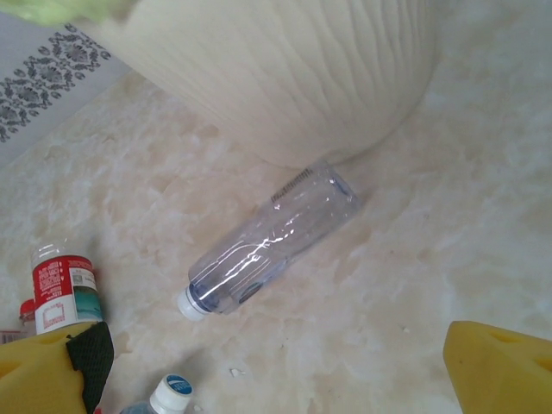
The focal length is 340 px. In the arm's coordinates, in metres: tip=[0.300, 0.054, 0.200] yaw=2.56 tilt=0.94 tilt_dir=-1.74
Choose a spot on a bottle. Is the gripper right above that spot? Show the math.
Bottle: at (316, 202)
Spot straight below the gripper: (401, 342)
Offset right in the image: about -0.048 m
Offset up in the image: about 0.111 m
Image right, in the arm's axes = (cos(yaw), sin(yaw)) = (cos(2.56), sin(2.56)) = (-0.836, 0.549)
Image up, in the arm's axes = (-sin(yaw), cos(yaw)) = (-0.549, -0.836)
Move = offset right * image right + offset up * image up = -0.048 * (-0.836, 0.549) + 0.111 * (-0.549, -0.836) = (-0.021, -0.119) m
Goal = tip + move = (0.300, 0.054) + (-0.021, -0.119) = (0.279, -0.065) m
Distance to move = sqrt((-0.021)^2 + (-0.119)^2) = 0.121 m
Lined up (within 0.02 m)? 0.121 >= 0.02, so no
